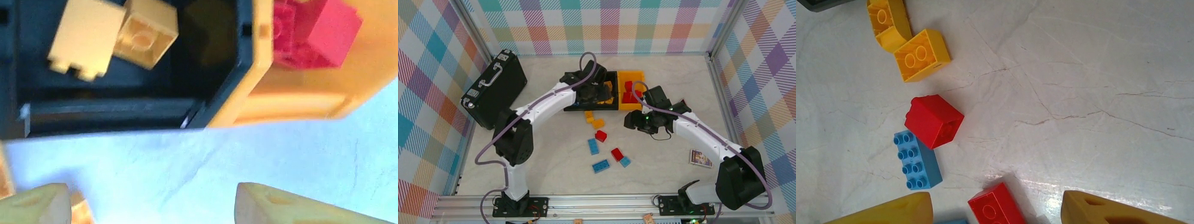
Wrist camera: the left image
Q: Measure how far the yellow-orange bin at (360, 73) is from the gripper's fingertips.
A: 20.3 centimetres
